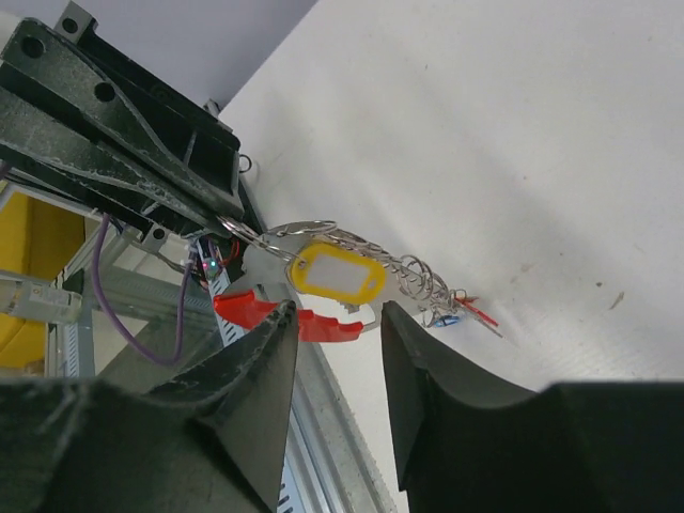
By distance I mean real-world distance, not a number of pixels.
Pixel 358,432 lies at a distance from pixel 549,358 of about 7.0 inches.
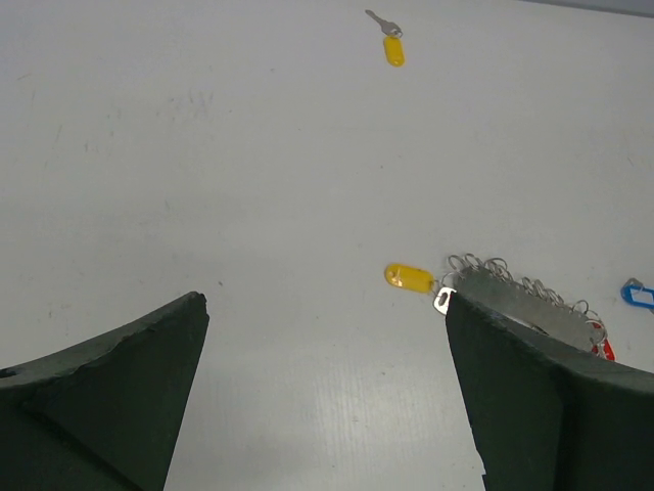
Pixel 33,287 lies at a distance from pixel 560,52 of about 27.6 inches.
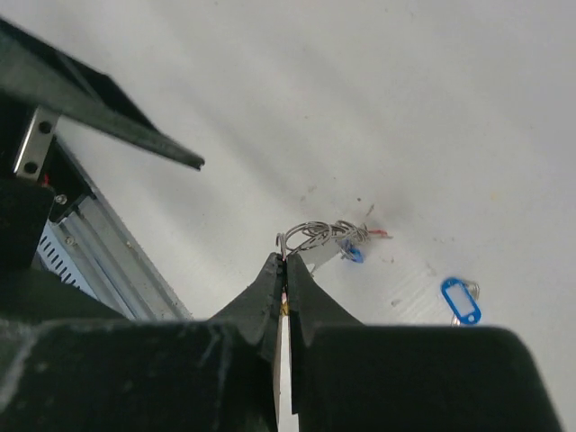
Pixel 432,157 lies at a distance from pixel 355,113 of about 3.7 inches.
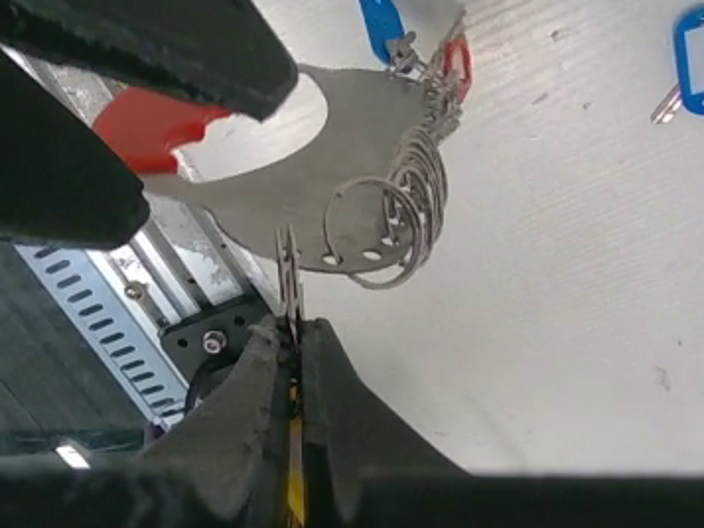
Pixel 324,426 lies at a distance from pixel 174,272 of about 14.0 inches.
